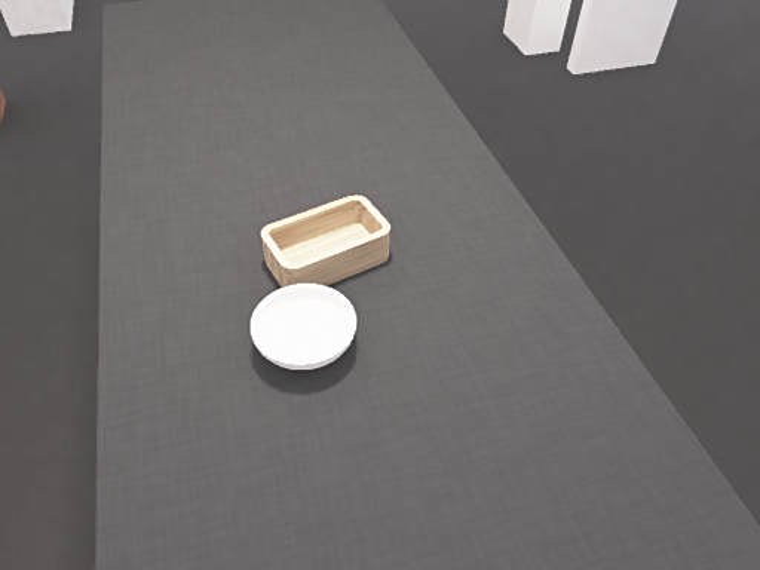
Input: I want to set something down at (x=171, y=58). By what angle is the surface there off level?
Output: 0°
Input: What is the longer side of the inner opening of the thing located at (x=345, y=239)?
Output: 114 millimetres
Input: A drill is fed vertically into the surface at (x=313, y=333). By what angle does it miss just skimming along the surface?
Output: 90°
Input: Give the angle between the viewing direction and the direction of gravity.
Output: 44°
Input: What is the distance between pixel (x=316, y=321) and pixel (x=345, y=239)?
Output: 125 millimetres
